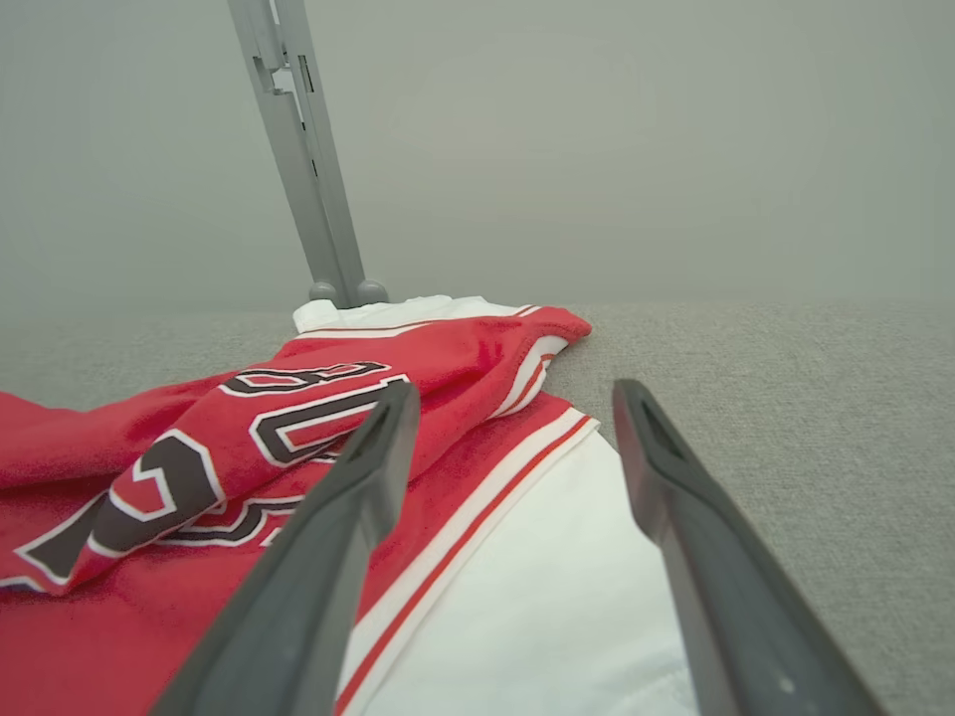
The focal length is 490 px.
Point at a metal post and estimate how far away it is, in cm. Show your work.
Position in the image: (297, 150)
Edge pixels: (274, 159), (334, 142)
Span in the image = √((334 − 274)² + (159 − 142)²) = 62 px
Actual span ≈ 7.5 cm
Depth = focal length × actual span / span in the image = 490 × 7.5 / 62 = 59.3 cm
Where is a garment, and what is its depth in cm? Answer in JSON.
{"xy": [477, 558], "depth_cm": 17.6}
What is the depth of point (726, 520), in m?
0.071
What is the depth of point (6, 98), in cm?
53.3
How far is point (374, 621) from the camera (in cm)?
15.3
